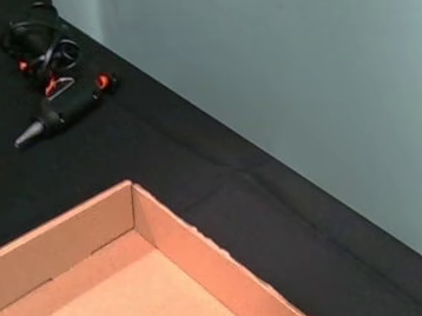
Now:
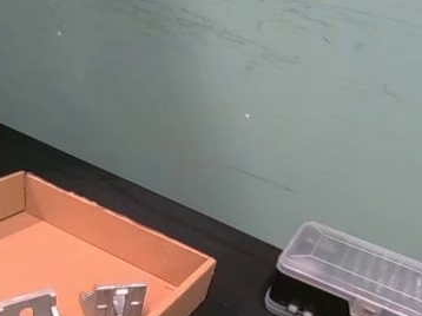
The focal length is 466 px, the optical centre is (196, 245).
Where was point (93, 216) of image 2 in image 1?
[225, 269]
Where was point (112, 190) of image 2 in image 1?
[259, 187]
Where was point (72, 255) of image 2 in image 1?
out of view
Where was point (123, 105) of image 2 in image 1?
[288, 15]
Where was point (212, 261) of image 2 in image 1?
out of view
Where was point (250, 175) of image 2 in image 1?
out of view
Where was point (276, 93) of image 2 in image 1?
out of view
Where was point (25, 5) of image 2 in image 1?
out of view
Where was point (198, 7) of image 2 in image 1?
out of view
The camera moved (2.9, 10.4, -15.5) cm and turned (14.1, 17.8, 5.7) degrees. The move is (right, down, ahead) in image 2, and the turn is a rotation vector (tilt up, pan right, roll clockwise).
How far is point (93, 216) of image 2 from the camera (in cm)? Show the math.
In image 1: (225, 269)
Lens distortion: small
With the camera's turn undone = (225, 269) rotated by (-14.1, -17.8, -5.7) degrees = (84, 396)
Parallax in y = 396 - 216 = 180 px
Pixels from centre = 396 - 245 = 151 px
Depth = (focal length * move down - pixels from centre * move ahead) / parallax = (466 * 10.4 - 151 * (-15.5)) / 180 = (4846.4 - (-2340.5)) / 180 = 7186.9 / 180 = 39.9 cm
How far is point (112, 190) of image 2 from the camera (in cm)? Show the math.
In image 1: (259, 187)
Lens distortion: small
With the camera's turn undone = (259, 187) rotated by (-14.1, -17.8, -5.7) degrees = (112, 304)
Parallax in y = 304 - 190 = 114 px
Pixels from centre = 304 - 245 = 59 px
Depth = (focal length * move down - pixels from centre * move ahead) / parallax = (466 * 10.4 - 59 * (-15.5)) / 114 = (4846.4 - (-914.5)) / 114 = 5760.9 / 114 = 50.5 cm
